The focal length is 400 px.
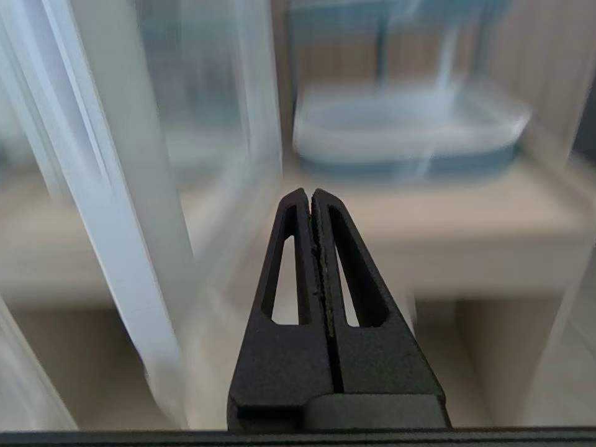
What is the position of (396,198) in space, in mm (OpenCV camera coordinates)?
(134, -34, 564)

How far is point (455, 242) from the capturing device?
0.488 meters

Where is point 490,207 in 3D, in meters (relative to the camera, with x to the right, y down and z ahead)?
(0.243, -0.021, 0.527)

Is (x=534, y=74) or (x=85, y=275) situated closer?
(x=85, y=275)

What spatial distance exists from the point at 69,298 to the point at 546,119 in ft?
3.960

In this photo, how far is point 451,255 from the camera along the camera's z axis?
1.640 ft

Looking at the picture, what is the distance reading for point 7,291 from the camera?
22.58 inches

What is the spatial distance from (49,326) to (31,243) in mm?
249

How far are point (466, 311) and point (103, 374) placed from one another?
2.664 feet

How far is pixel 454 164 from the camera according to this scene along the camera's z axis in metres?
0.569

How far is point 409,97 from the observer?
85.0 cm

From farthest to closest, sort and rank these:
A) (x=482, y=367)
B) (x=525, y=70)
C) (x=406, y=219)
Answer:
(x=525, y=70), (x=482, y=367), (x=406, y=219)

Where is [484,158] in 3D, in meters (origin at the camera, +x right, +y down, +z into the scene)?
(0.255, -0.090, 0.568)

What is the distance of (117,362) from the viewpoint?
0.909 meters

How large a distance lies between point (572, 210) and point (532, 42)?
69.8 cm

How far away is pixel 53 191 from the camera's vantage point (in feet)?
2.068

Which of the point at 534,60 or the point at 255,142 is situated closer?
the point at 255,142

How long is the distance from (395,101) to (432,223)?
1.419 ft

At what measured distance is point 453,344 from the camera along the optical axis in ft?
3.087

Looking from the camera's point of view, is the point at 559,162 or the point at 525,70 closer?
the point at 559,162

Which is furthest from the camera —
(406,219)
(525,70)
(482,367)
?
(525,70)

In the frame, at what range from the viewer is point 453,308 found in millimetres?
996

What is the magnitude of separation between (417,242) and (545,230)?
14.4 centimetres
